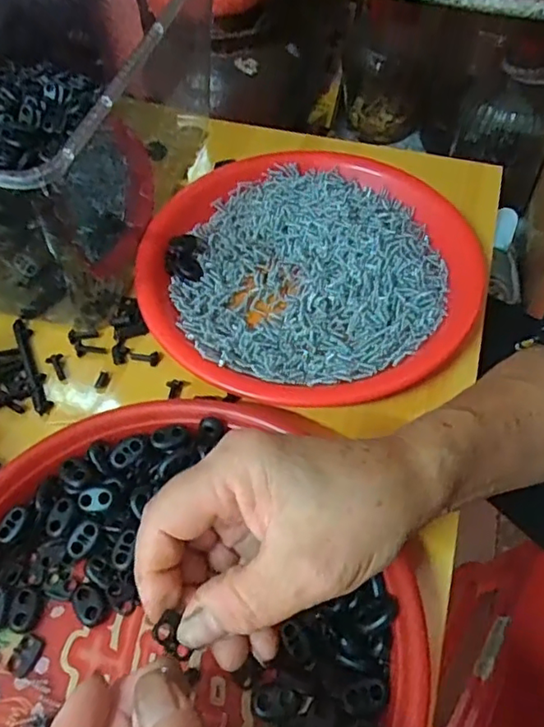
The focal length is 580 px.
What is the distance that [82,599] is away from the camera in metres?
0.29

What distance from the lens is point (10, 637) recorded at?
0.934ft

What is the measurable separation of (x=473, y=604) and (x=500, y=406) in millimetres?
436

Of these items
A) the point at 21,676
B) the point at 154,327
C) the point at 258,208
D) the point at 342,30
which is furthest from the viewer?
the point at 342,30

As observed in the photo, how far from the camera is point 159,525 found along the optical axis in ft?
0.68

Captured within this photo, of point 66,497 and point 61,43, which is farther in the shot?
point 61,43

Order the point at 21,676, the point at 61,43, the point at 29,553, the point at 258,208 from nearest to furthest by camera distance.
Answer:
1. the point at 21,676
2. the point at 29,553
3. the point at 258,208
4. the point at 61,43

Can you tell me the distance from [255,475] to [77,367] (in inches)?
8.44

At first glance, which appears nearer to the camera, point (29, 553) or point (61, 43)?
point (29, 553)

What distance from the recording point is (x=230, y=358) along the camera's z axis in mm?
358

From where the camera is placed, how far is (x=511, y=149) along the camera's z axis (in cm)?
100.6

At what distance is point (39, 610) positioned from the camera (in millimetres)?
290

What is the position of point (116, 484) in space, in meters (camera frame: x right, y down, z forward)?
(-0.083, 0.064, 0.309)

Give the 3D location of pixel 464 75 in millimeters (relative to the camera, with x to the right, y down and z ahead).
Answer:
(360, -538, 1077)

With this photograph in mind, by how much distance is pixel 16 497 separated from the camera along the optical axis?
309 mm

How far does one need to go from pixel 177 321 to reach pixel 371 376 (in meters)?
0.13

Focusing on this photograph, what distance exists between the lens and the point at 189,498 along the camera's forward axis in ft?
0.68

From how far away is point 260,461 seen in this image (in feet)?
0.68

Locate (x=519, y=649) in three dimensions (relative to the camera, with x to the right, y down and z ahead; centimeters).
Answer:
(20.0, 23.1, 47.1)

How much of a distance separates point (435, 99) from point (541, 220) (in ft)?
1.09

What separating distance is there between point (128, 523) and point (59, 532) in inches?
1.41

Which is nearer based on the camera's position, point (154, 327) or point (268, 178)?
point (154, 327)

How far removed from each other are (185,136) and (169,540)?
39.4 centimetres
